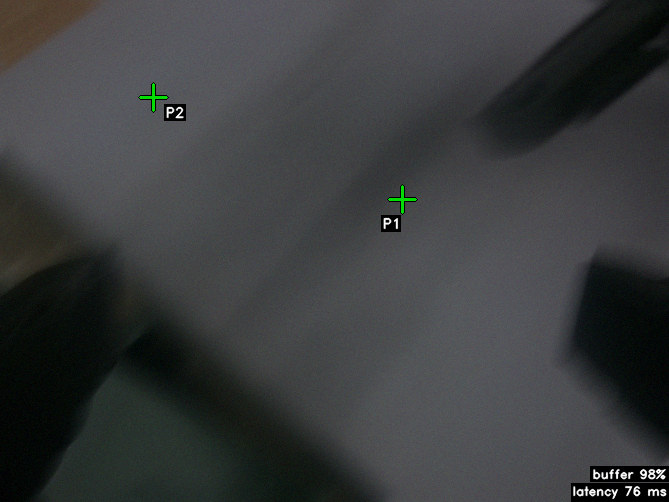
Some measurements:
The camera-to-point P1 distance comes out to 27.2 cm.
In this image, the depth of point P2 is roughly 29.2 cm.
